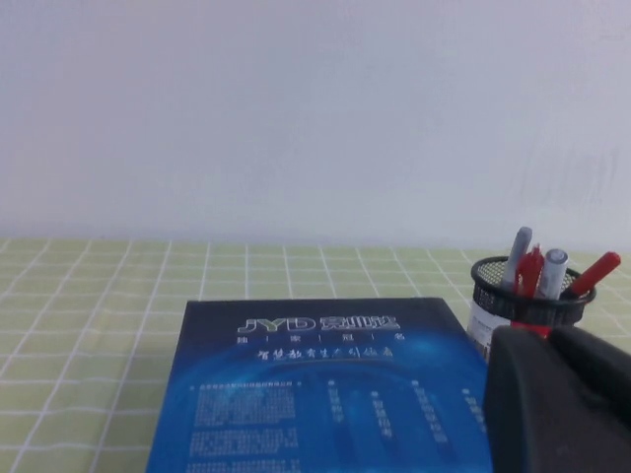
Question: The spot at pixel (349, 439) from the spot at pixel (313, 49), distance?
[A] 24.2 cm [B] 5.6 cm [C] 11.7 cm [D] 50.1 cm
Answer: D

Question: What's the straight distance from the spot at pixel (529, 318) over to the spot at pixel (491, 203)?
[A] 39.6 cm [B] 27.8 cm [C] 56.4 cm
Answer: A

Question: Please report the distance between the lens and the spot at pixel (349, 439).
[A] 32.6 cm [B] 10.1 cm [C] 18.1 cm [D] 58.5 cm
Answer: A

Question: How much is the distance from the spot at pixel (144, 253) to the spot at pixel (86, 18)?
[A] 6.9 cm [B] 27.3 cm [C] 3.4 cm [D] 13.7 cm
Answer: B

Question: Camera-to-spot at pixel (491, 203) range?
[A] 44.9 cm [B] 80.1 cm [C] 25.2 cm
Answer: B

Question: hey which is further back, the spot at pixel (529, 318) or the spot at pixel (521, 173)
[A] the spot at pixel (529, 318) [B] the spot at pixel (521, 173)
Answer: B

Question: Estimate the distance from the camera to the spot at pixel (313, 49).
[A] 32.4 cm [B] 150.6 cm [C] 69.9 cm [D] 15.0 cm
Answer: C

